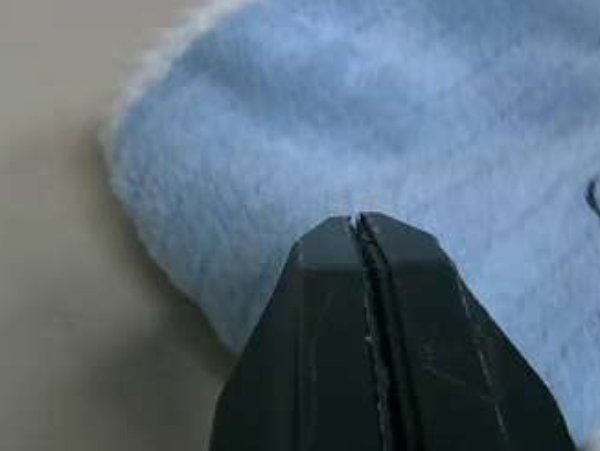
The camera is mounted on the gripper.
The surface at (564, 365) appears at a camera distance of 12.9 centimetres.
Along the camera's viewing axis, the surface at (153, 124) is 14.1 centimetres out.
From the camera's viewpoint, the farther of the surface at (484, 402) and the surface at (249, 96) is the surface at (249, 96).
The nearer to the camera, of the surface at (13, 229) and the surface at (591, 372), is the surface at (591, 372).
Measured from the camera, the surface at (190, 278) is 14.0 centimetres away.
